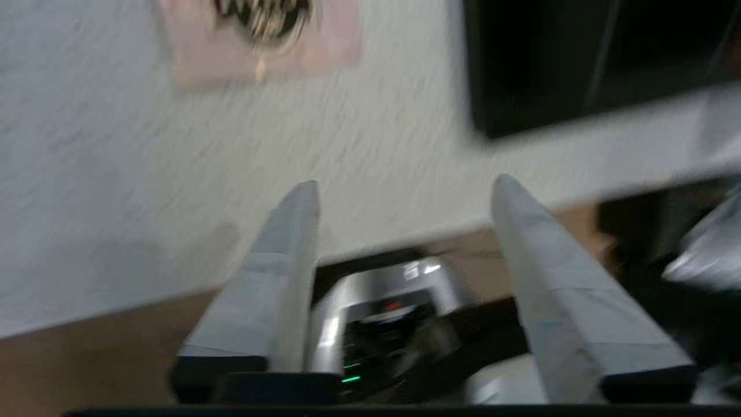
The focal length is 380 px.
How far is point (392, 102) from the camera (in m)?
0.222
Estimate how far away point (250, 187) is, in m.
0.212
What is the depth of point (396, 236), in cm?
25.0
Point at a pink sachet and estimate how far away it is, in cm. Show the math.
Location: (240, 39)
Opposite edges: (170, 42), (360, 42)
Span in pixels = 360 − 170 = 190 px
Physical span ≈ 9.5 cm
Distance from the camera = focal length × physical span ÷ span in pixels = 380 × 9.5 ÷ 190 = 19.0 cm
